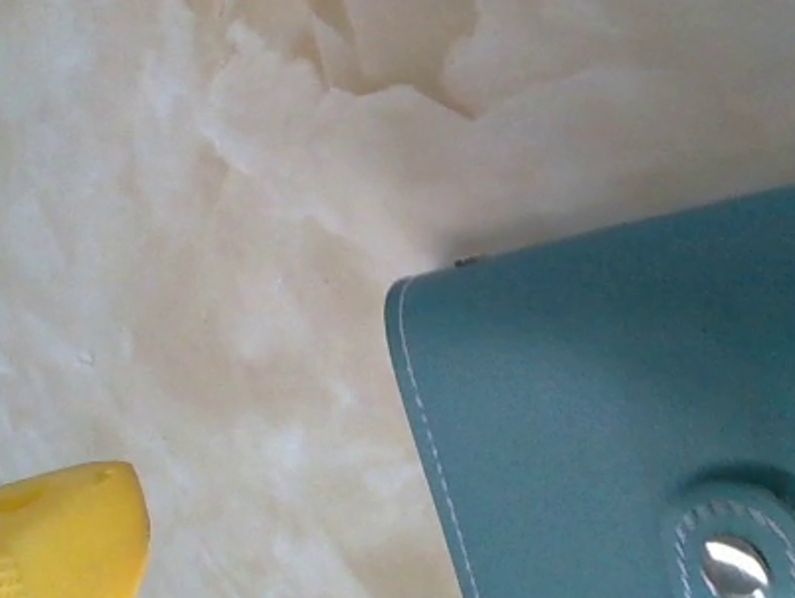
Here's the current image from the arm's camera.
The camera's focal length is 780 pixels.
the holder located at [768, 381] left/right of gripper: right
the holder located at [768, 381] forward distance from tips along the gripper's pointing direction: 0.018 m
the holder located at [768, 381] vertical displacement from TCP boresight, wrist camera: 0.004 m up
